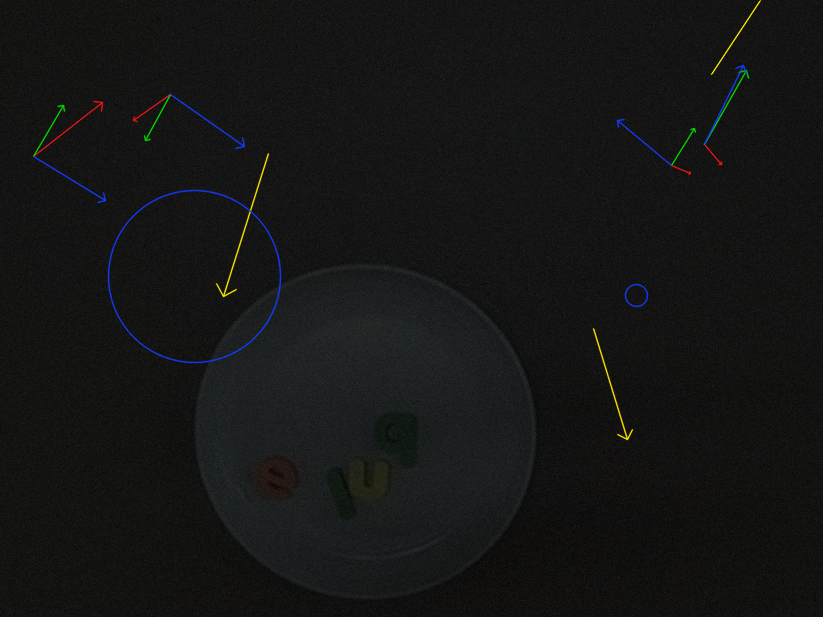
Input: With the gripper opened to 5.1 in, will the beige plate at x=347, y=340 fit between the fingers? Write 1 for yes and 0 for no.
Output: 0
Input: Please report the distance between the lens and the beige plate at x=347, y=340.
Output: approximately 21.6 in
